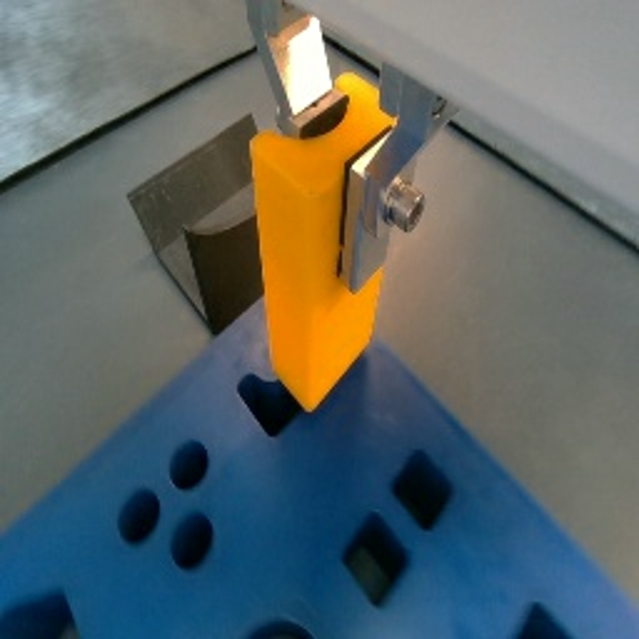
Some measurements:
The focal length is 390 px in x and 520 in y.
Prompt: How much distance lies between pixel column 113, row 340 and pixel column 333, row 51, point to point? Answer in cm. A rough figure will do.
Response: 36 cm

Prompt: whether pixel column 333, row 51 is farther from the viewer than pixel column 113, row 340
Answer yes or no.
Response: yes

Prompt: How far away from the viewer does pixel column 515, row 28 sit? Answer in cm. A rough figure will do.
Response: 6 cm

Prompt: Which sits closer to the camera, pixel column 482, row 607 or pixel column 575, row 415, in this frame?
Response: pixel column 482, row 607

